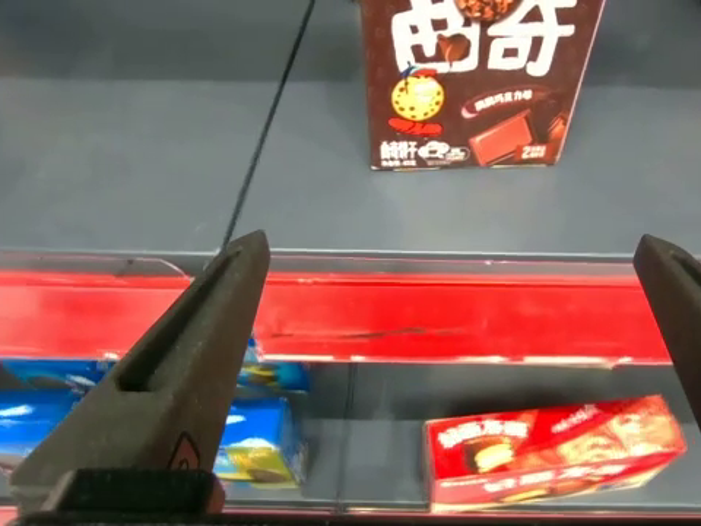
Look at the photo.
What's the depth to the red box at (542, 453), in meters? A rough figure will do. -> 0.45 m
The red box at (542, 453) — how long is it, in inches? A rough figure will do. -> 10 in
